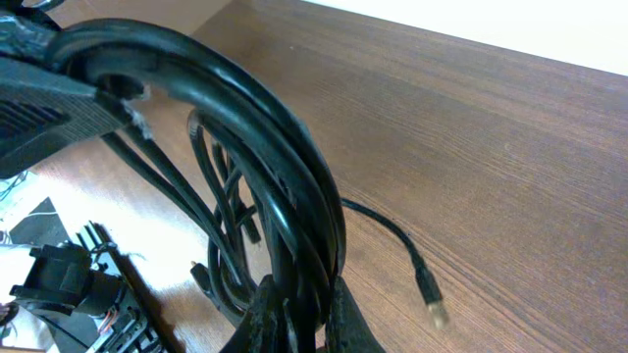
1. Is the plug at pixel <431, 300> more than 570mm from where the picture was taken? (yes/no)
No.
2. i need the depth for the surface at <414, 309>
Answer in millimeters. Number only.
400
3. How far away from the viewer does the surface at <262, 152> sit? Answer in millimeters. Number only.
78
